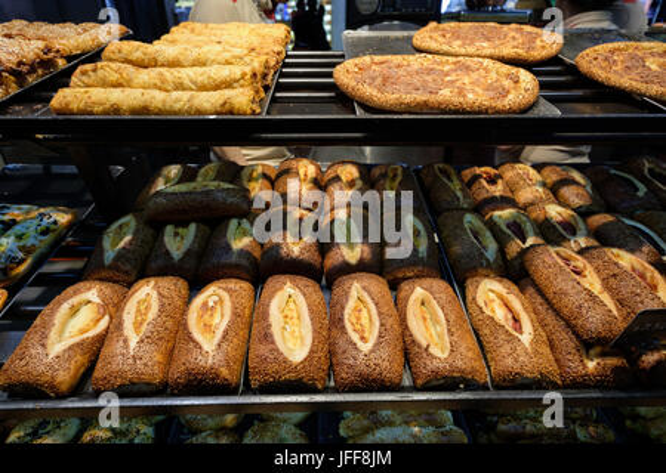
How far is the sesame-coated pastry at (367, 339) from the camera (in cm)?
60.3
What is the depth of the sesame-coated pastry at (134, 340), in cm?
59.1
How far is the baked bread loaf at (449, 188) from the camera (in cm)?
86.3
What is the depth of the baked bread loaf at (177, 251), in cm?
71.7
